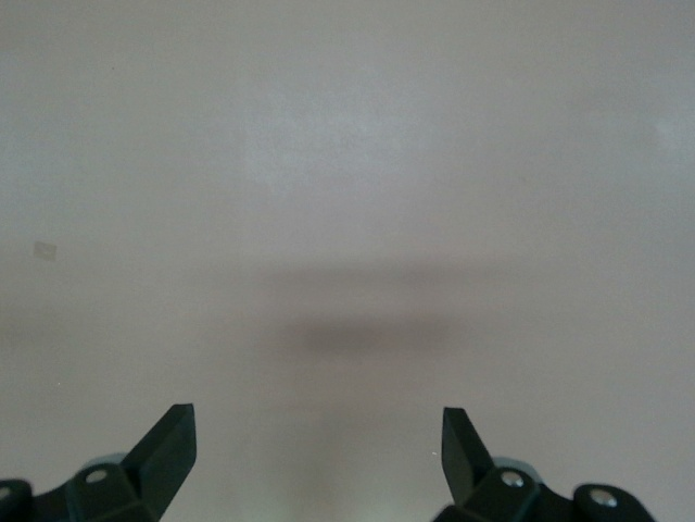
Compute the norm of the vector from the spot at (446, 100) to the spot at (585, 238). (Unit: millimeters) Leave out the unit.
269

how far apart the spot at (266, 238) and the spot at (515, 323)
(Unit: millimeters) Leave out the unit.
368

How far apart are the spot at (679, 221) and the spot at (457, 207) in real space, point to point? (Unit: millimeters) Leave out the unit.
308

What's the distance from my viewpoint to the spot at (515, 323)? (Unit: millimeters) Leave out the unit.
595

